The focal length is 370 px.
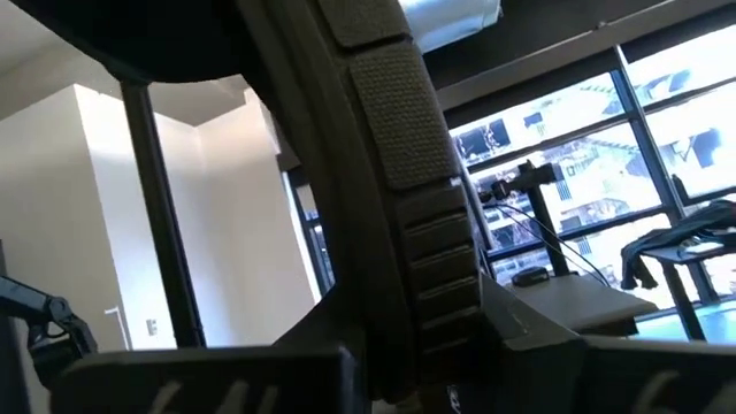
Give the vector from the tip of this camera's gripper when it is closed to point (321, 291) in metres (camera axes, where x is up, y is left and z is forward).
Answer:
(-0.734, 0.504, 3.241)

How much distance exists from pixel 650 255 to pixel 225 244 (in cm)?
314.8

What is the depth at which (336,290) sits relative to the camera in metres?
0.077

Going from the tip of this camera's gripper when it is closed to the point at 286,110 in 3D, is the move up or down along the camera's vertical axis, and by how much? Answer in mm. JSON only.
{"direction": "up", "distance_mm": 36}

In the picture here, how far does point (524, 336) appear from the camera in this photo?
2.42 inches

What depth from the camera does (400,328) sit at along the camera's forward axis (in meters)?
0.071

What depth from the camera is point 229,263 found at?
332.5 centimetres

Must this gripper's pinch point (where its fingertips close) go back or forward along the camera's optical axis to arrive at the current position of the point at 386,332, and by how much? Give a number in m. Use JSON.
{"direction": "back", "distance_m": 0.038}

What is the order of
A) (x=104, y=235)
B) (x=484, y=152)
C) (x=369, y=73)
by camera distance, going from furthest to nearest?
(x=484, y=152) > (x=104, y=235) > (x=369, y=73)

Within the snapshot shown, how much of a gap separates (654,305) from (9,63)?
12.123 ft

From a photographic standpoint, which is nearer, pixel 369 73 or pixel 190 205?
pixel 369 73

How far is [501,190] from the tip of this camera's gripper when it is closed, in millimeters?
1037

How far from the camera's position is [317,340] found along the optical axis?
2.37 inches

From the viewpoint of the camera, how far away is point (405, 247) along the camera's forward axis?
0.069 metres

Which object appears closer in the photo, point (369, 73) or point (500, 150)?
point (369, 73)

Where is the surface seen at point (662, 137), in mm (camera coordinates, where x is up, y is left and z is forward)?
(586, -2372, 3036)

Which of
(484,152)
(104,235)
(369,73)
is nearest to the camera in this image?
(369,73)

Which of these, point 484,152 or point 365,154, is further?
point 484,152

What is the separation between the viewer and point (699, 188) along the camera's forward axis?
2946 mm

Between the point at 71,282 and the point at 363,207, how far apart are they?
3194 millimetres

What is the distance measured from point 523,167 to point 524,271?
0.357 meters

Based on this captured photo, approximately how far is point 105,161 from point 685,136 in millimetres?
4475

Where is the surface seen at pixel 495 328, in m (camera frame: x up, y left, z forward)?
(-0.022, -0.021, 0.067)

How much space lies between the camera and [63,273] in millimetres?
2483

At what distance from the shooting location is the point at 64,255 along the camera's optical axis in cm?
249.3

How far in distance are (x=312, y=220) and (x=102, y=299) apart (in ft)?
5.402

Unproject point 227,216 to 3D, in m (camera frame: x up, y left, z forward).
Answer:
(-0.078, 1.359, 3.373)
